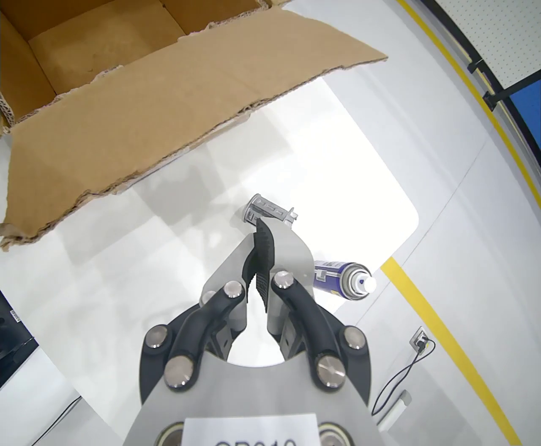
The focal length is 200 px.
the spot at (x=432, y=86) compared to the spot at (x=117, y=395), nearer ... the spot at (x=117, y=395)
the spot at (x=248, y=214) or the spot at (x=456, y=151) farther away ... the spot at (x=456, y=151)
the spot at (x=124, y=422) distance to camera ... 25 cm
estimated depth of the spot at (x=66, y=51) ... 27 cm
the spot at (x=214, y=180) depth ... 31 cm
